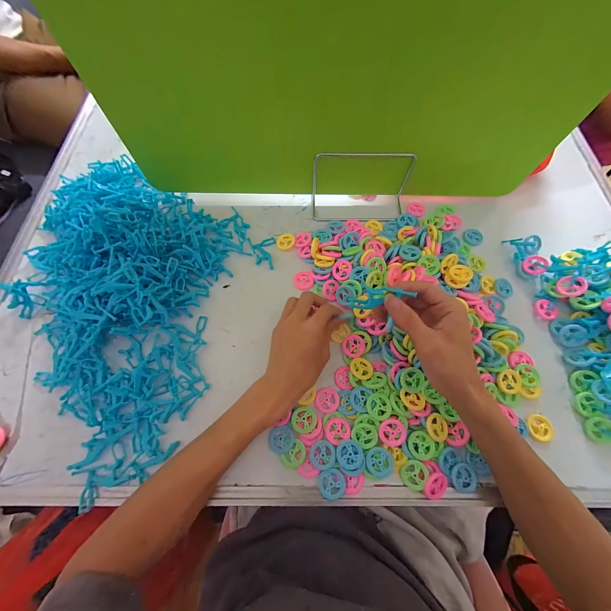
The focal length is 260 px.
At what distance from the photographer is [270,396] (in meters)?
0.282

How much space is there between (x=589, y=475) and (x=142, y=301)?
0.572 m

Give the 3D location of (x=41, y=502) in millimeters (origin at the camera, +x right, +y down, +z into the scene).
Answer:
(-301, 224, 296)

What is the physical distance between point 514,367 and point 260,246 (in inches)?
15.44

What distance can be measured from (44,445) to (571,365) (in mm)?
663

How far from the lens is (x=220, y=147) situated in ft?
1.393

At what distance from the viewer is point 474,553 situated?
1.240ft

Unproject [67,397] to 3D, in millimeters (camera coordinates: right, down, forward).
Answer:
(-291, 112, 317)

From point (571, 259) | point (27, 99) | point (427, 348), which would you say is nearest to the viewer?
point (427, 348)

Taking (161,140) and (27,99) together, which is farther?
(27,99)

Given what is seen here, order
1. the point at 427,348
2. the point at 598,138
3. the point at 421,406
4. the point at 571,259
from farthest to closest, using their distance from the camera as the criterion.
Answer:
the point at 598,138 → the point at 571,259 → the point at 421,406 → the point at 427,348

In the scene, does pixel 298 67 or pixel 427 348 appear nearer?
pixel 427 348

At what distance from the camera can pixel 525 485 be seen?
0.803 feet

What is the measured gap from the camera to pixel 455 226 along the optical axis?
0.418m

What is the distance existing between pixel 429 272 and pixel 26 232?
0.627 meters

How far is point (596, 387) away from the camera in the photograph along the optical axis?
31.7 centimetres

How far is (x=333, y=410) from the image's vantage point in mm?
317

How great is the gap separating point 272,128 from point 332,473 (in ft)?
1.723

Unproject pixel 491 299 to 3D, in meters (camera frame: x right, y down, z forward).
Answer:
(0.258, -0.008, 0.361)

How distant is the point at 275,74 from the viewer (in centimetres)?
41.8

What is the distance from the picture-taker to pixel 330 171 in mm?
478

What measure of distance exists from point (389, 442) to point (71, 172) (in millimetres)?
674

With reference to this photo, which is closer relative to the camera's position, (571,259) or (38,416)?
(38,416)
